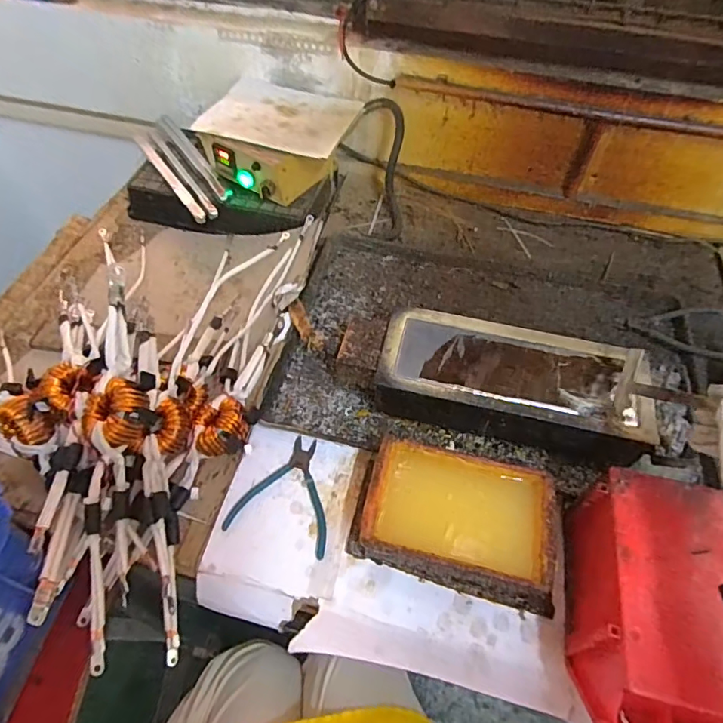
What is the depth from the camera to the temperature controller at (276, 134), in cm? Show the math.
Edge pixels: (202, 113), (332, 174)
Real span across the line of sight: about 26.5 cm
Span in pixels = sqrt((332 - 202)^2 + (174 - 113)^2) = 144 px
Focal length: about 500 px
Distance from the camera = focal length * real span / span in pixels = 500 * 26.5 / 144 = 92.0 cm
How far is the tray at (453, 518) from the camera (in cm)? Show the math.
Edge pixels: (359, 496), (557, 553)
Real span across the line of sight: about 23.6 cm
Span in pixels = sqrt((557 - 359)^2 + (553 - 496)^2) = 206 px
Distance from the camera = focal length * real span / span in pixels = 500 * 23.6 / 206 = 57.3 cm
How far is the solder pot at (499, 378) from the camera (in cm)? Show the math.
Edge pixels: (379, 360), (655, 413)
Real span across the line of sight: about 37.8 cm
Span in pixels = sqrt((655 - 379)^2 + (413 - 360)^2) = 281 px
Distance from the camera = focal length * real span / span in pixels = 500 * 37.8 / 281 = 67.3 cm
